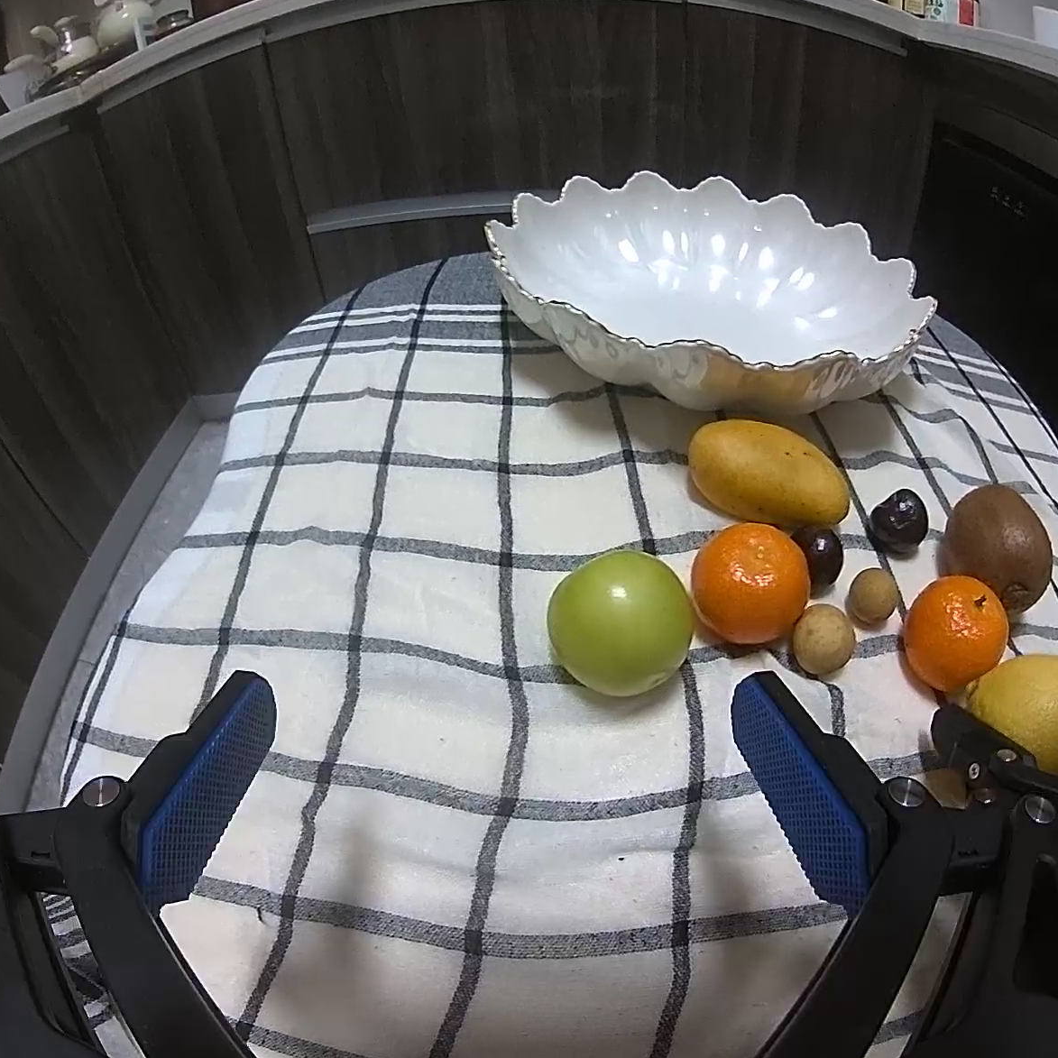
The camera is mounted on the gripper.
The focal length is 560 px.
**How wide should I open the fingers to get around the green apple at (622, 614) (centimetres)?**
4.6

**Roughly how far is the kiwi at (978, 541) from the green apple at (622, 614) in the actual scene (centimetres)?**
16.7

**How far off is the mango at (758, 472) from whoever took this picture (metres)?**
0.212

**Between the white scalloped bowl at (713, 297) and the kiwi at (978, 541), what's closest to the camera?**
kiwi

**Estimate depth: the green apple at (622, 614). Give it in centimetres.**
16.0

